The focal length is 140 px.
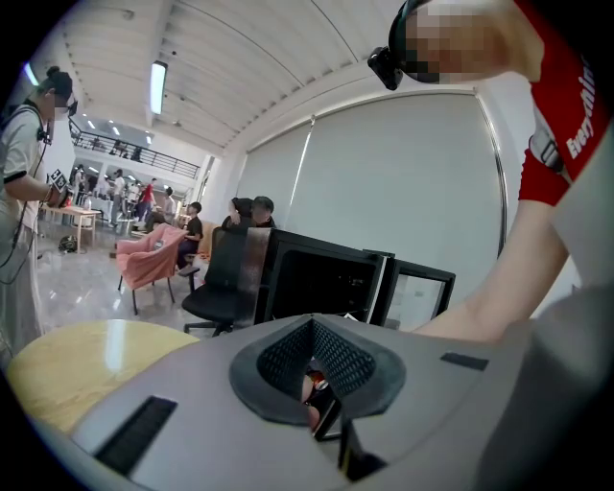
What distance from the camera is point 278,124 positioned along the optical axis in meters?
1.780

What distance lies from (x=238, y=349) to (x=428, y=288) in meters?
0.649

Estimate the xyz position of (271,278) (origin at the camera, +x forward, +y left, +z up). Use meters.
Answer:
(0.265, 0.072, -0.067)

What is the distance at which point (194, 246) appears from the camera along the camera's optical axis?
2170 mm

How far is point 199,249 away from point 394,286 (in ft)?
9.636

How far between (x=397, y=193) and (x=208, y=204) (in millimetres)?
3768

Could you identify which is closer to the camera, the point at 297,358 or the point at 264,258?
the point at 297,358

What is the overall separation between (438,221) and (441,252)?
0.194 metres

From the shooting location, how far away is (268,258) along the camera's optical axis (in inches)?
10.29

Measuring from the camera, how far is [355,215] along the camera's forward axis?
105.9 centimetres

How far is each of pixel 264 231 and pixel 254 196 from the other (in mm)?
2059

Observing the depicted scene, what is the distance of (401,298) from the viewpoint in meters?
0.441

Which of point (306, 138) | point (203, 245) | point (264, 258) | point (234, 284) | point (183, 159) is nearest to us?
point (264, 258)

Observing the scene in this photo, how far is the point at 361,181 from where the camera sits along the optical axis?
1053 millimetres

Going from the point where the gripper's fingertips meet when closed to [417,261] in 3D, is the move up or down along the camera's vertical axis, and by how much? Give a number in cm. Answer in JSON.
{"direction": "down", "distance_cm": 5.7}

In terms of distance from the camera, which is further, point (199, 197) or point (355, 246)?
point (199, 197)

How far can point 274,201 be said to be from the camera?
1.716 meters

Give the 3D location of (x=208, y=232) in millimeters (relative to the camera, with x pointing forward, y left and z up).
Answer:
(2448, 1917, 207)

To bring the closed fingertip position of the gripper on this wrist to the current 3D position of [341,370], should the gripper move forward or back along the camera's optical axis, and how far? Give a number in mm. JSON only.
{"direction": "back", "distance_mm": 39}

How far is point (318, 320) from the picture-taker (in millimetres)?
97

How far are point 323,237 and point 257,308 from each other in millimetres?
991

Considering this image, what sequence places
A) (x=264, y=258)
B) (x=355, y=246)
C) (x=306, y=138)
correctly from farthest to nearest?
(x=306, y=138) → (x=355, y=246) → (x=264, y=258)

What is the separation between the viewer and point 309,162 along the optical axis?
143.5 cm

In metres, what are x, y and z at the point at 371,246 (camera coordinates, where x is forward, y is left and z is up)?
(0.957, -0.433, -0.025)

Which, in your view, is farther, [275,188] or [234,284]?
[275,188]

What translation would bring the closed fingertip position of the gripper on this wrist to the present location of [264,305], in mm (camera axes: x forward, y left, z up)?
(154, 95, -68)

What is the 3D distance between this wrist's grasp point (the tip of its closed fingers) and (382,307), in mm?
385
